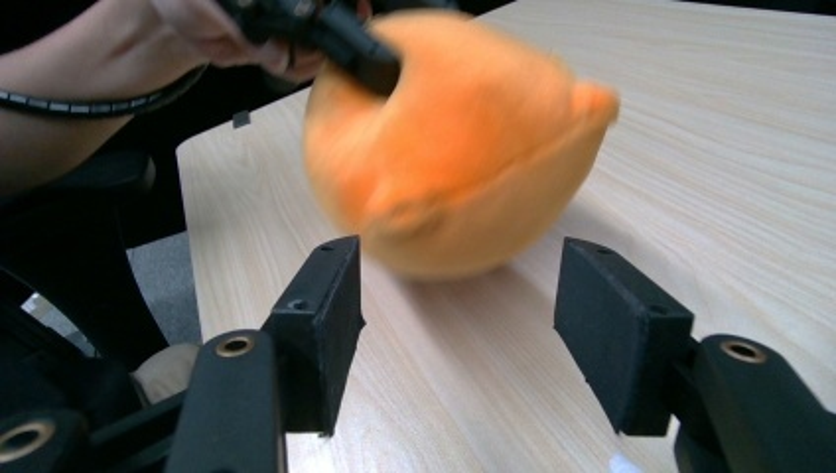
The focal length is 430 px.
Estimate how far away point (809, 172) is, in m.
0.26
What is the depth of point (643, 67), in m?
0.40
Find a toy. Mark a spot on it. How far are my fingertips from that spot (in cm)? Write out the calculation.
Where the fingertips would meet: at (451, 261), depth: about 11.2 cm
Toy: at (454, 158), depth: about 15.3 cm
Forward = object depth - fingertip depth = 15.3 - 11.2 = 4.1 cm
Right of the fingertips: about 0.4 cm
Down from the fingertips: about -3.4 cm
Distance = sqrt(forward^2 + right^2 + down^2) = sqrt(4.1^2 + 0.4^2 + (-3.4)^2) = 5.3 cm
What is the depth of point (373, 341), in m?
0.24
